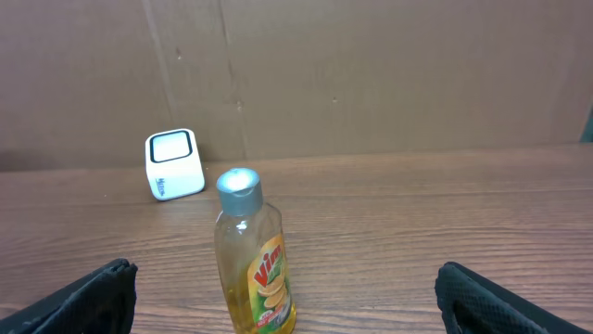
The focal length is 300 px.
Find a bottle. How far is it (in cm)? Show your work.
Location: (252, 261)
Endpoints: (217, 258), (284, 247)
Size in pixels = √((284 - 217)² + (258 - 247)²) = 68 px
Actual size ≈ 5.1 cm
Distance from the camera = focal length · actual size / size in pixels = 300 · 5.1 / 68 = 22.5 cm
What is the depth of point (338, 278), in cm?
33.1
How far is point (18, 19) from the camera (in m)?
0.581
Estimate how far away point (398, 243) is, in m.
0.373
